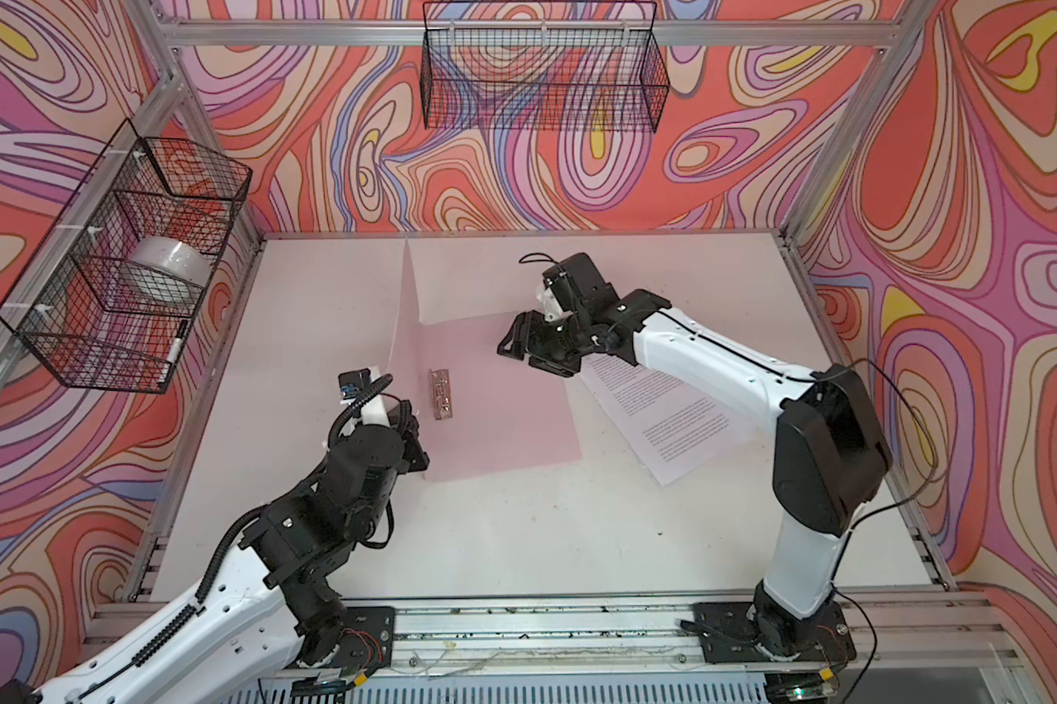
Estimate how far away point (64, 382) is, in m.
0.685
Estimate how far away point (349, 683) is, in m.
0.709
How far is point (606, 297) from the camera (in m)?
0.706
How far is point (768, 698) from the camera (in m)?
0.708
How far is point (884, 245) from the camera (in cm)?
98.6
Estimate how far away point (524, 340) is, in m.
0.777
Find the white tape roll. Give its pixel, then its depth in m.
(161, 266), 0.725 m
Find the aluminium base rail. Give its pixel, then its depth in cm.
(624, 655), 73.5 cm
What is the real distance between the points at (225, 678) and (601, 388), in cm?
66.0
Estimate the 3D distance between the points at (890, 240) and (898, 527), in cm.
46.3
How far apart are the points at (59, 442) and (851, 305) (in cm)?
129.8
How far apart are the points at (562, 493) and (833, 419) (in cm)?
45.0
